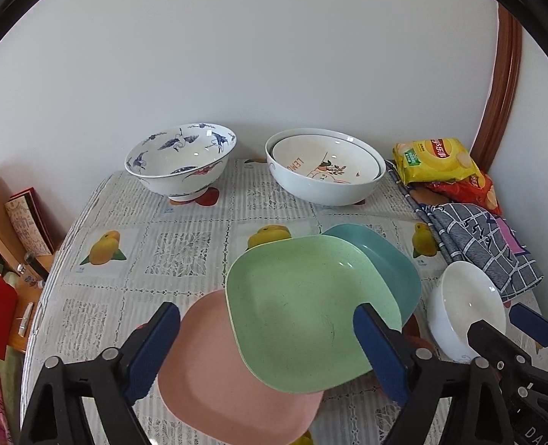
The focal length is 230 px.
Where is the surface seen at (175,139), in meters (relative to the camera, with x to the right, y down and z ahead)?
(-0.182, -0.159, 0.393)

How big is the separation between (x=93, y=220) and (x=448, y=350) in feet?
1.768

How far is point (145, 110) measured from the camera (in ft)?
1.217

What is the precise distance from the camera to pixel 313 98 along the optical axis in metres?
0.406

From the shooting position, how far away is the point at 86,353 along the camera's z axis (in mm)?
170

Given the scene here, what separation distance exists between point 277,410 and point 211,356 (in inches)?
3.13

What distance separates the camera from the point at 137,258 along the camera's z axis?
10.74 inches

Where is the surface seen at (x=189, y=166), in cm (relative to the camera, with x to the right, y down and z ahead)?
(-15.3, -10.5, 40.4)

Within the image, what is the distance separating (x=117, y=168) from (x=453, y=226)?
656 mm

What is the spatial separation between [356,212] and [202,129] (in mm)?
306

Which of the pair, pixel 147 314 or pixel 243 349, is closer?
pixel 243 349

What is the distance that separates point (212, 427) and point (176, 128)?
1.478 feet

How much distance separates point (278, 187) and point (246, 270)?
21.4cm

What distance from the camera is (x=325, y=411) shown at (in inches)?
6.25

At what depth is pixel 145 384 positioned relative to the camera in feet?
0.192

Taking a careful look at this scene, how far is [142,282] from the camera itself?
24.7 cm

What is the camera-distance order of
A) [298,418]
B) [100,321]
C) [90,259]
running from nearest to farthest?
[298,418] < [100,321] < [90,259]

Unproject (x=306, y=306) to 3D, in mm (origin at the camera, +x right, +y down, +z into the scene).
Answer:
(31, 78, 206)

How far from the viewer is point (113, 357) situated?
0.055 meters

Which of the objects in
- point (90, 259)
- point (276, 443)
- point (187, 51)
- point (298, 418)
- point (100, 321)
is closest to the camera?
point (276, 443)

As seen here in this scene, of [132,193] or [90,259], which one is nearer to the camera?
[90,259]

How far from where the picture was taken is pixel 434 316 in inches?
7.41

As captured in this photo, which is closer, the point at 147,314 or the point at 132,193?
the point at 147,314
